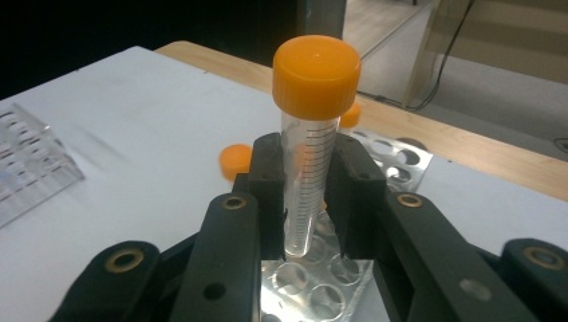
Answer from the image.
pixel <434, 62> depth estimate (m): 1.528
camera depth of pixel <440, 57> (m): 1.490
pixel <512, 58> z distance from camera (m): 1.159
